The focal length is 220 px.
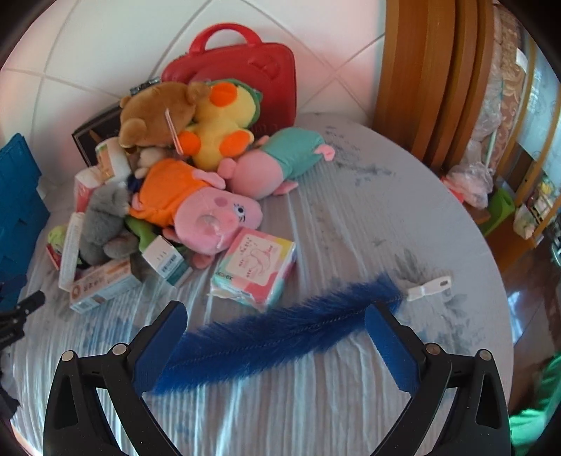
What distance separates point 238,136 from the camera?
0.928ft

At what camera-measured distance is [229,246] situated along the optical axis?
255mm

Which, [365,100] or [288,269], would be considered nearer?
[288,269]

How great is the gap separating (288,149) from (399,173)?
249mm

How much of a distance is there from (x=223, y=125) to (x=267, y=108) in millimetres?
153

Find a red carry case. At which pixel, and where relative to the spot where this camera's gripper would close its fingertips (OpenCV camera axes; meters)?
[242, 67], offset (-0.070, -0.369, 0.186)

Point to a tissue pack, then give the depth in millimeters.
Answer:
[256, 267], 219 millimeters

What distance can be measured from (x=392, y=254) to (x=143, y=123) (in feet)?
1.215

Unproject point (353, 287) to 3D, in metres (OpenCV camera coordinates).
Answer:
(0.090, 0.058, 0.242)

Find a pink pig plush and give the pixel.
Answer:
(207,218)

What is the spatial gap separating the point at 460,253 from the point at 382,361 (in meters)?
0.228

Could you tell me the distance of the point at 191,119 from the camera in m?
0.274

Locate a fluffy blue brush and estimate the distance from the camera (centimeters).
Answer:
[281, 337], 20.1 centimeters

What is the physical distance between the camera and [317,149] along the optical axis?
0.982 ft

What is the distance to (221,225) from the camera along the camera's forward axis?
226 mm

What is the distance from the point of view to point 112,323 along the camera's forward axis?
21.7 cm

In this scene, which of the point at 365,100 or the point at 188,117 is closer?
the point at 188,117

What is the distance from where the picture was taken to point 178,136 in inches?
10.14

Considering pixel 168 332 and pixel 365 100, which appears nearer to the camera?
pixel 168 332

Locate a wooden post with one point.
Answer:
(431, 77)

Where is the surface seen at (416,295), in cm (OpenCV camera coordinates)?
(16.9, 7.0, 21.7)

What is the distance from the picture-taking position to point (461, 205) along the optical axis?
12.74 inches
